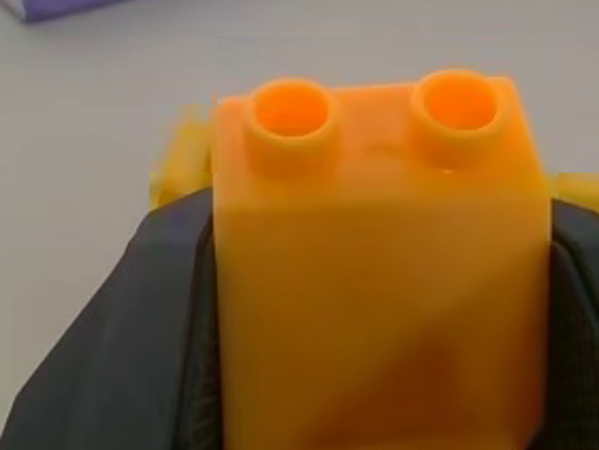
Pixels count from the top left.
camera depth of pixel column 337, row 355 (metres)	0.08
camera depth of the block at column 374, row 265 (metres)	0.08
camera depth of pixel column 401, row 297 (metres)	0.08
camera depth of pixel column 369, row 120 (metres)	0.08
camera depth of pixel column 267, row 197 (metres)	0.08
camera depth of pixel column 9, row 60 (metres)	0.36
